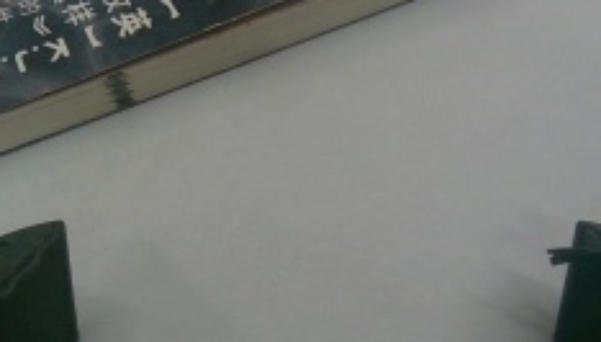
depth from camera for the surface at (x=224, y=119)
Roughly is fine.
126 millimeters
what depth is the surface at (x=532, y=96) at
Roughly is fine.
135 millimeters
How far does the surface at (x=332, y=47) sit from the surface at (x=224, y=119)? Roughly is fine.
33 millimeters
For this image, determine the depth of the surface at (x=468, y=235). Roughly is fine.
116 millimeters
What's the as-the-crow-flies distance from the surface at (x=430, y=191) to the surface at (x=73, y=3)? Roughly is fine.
90 millimeters
